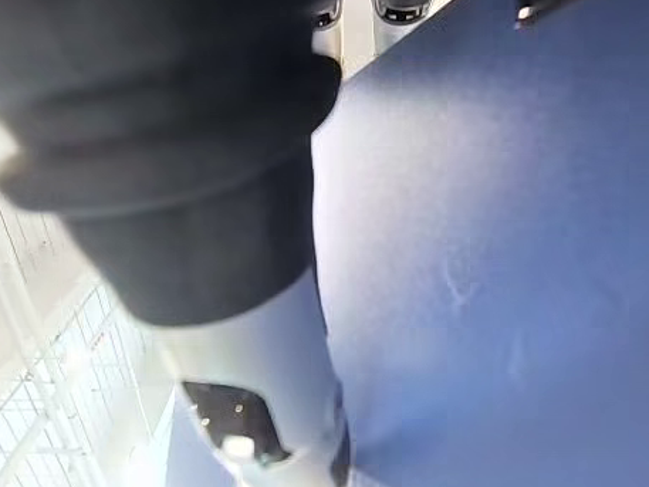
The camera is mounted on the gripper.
Range to the cover seen at (x=585, y=229) in centimetres? Roughly is fine. Tell me briefly.
Roughly 8cm.

Distance of the spot at (x=453, y=472) from camera < 20cm?
Yes

What's the camera depth reading for the spot at (x=244, y=469) in centimetres? Roughly is fine. Answer in a sentence.
The depth is 8cm.

quick q: the spot at (x=369, y=139) farther from cam than the spot at (x=521, y=445)?
Yes

Depth to the spot at (x=442, y=236), please. Measure in centimetres. Roughly is fine. Tell me briefly.
Roughly 11cm.

The spot at (x=602, y=362) closer than 3cm to the lens?
No

